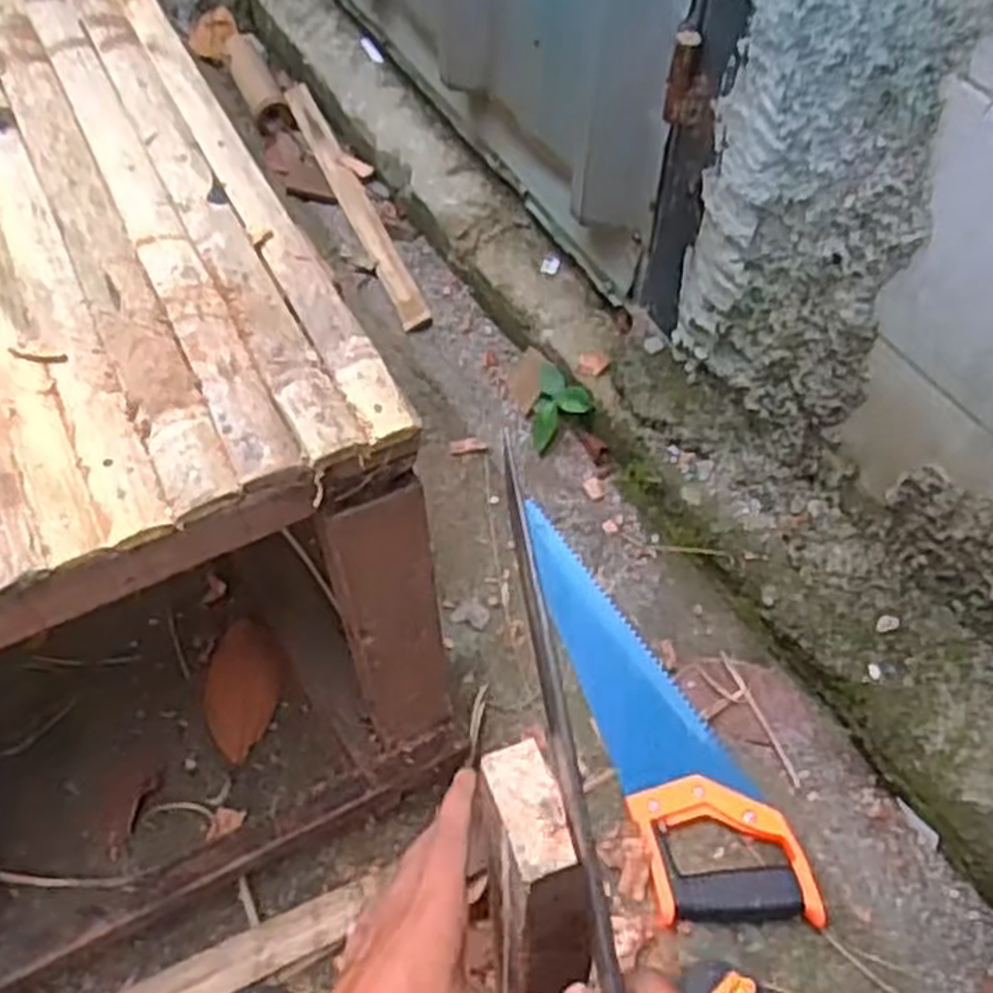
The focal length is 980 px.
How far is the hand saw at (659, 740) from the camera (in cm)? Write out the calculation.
Edges: (529, 498), (683, 919)
Real size ~ 38.7 cm
Size in pixels = sqrt((683 - 529)**2 + (919 - 498)**2) = 448 px
Distance = focal length * real size / size in pixels = 980 * 38.7 / 448 = 84.7 cm
